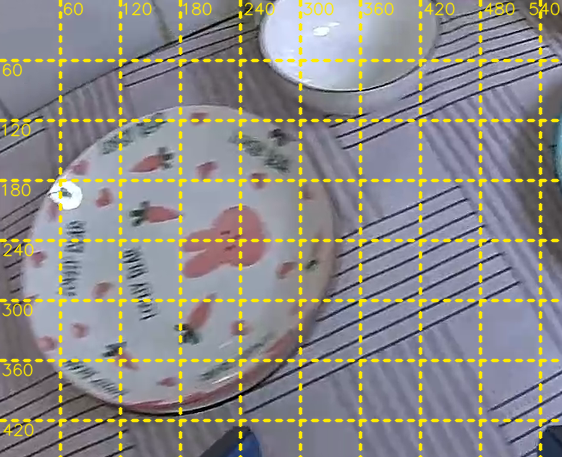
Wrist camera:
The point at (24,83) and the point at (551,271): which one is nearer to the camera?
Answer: point at (551,271)
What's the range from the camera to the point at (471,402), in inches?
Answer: 13.4
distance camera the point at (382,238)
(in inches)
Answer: 15.7
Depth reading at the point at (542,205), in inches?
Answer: 15.4
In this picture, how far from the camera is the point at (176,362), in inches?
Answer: 14.3
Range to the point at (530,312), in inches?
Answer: 14.2
